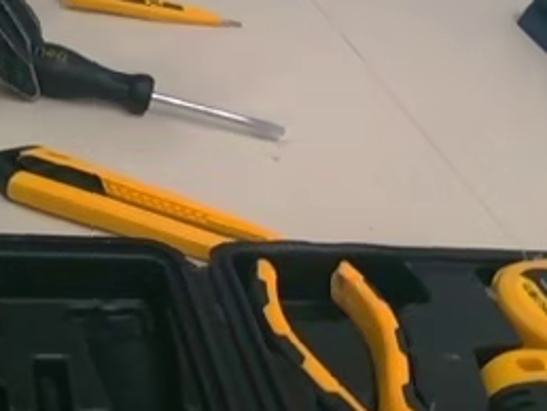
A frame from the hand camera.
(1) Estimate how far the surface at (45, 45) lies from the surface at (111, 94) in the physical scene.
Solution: 4 cm
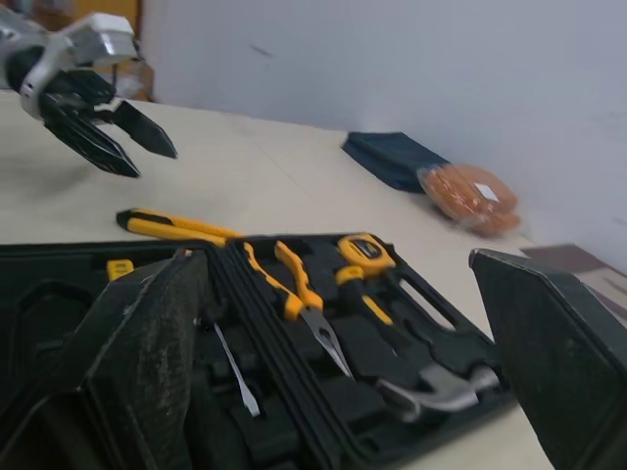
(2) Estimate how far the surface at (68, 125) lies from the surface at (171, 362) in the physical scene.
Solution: 32 cm
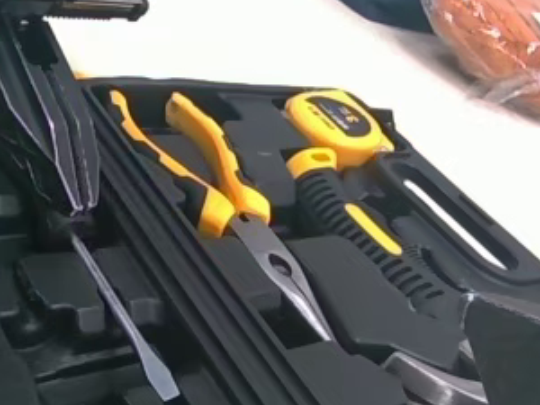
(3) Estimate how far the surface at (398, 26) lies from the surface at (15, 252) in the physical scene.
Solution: 54 cm
